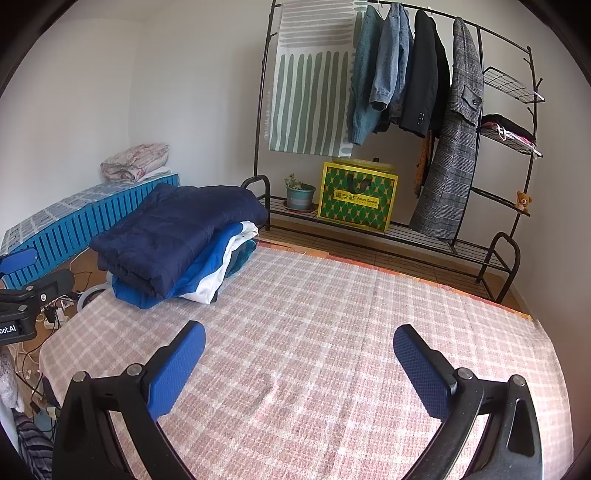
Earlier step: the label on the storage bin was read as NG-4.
Find the real distance, not the image one, between the striped cloth at (314, 92) and the point at (451, 202).

roughly 76.9cm

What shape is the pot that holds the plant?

Round, like a short cup

Where along the depth axis is the point at (260, 367), counting from the camera?

Approximately 29.7cm.

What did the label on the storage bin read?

NG-4

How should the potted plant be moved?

Grip it gently by the pot and keep it upright so the soil does not spill.

Please report how much more distance separates the camera from the striped cloth at (314, 92) than from the point at (451, 202).

Depth difference is 11.5cm.

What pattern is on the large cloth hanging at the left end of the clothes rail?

It has green and grey stripes on a pale background.

